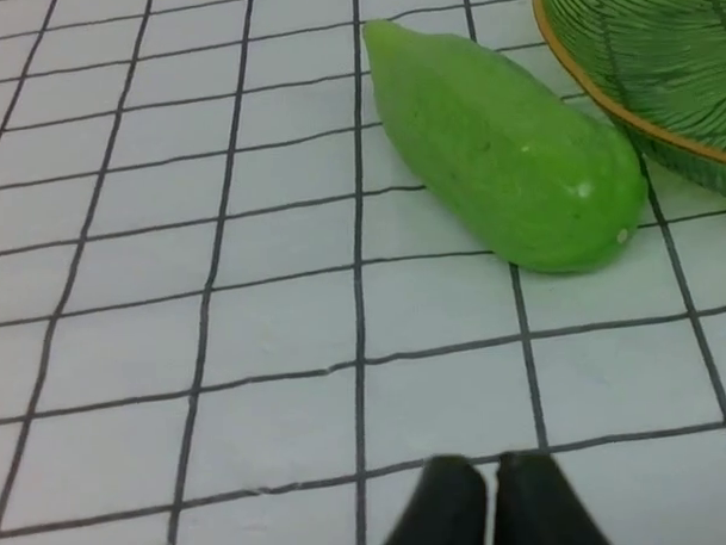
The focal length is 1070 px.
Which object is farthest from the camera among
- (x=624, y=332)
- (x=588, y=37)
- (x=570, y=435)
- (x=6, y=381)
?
(x=588, y=37)

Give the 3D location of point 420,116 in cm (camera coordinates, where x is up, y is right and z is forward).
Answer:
(4.9, 1.8, 33.6)

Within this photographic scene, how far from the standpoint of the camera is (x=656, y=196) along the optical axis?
1.105 ft

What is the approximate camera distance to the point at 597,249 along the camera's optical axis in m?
0.303

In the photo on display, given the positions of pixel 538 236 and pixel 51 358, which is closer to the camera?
pixel 538 236

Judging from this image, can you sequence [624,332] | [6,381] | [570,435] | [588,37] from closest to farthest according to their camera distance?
1. [570,435]
2. [624,332]
3. [6,381]
4. [588,37]

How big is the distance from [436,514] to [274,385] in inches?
8.31

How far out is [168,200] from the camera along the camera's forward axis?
0.385 metres

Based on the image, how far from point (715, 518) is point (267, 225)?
17.9 cm

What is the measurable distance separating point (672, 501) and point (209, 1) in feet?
1.095

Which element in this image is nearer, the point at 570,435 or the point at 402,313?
the point at 570,435

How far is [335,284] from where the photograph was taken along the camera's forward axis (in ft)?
1.099

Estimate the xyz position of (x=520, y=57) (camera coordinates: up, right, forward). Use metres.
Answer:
(0.084, 0.061, 0.414)

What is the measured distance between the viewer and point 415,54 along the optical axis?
34.8 cm

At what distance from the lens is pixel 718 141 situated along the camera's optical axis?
35.0 cm

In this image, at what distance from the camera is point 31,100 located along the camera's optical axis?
0.455 meters

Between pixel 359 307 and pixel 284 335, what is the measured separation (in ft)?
0.078

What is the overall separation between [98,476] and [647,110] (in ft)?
0.705

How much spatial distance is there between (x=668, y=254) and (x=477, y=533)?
23.7 centimetres

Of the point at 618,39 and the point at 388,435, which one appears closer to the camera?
the point at 388,435

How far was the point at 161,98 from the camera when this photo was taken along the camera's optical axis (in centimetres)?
43.9

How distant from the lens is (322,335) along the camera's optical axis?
1.046ft

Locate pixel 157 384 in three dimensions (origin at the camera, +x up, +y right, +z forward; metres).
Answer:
(-0.032, -0.058, 0.317)
